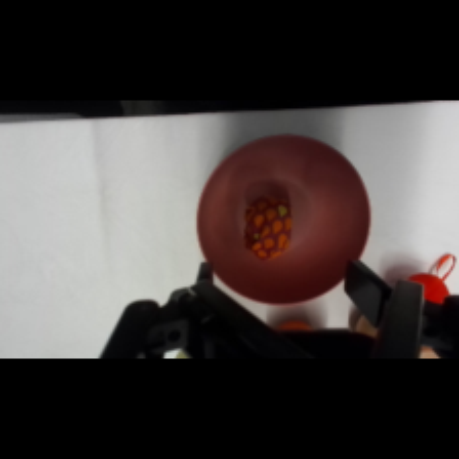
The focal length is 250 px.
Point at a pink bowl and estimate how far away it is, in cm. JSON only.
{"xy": [328, 197], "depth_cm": 28.6}
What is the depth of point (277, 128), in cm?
29.1
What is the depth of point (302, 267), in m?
0.299
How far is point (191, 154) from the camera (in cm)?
30.0
